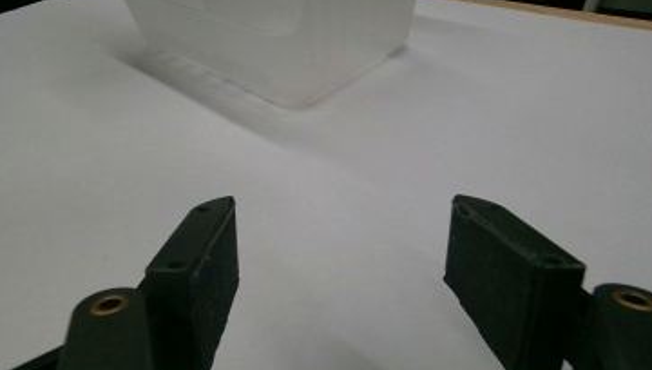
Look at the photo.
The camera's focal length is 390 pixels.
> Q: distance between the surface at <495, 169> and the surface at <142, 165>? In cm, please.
Best guess: 19.3 cm.
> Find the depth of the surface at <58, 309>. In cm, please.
15.6 cm from the camera.
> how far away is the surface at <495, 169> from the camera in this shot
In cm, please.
About 20.1 cm from the camera.
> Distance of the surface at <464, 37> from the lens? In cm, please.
Roughly 31.8 cm from the viewpoint.
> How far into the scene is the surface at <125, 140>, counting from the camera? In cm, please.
I'd estimate 24.4 cm.
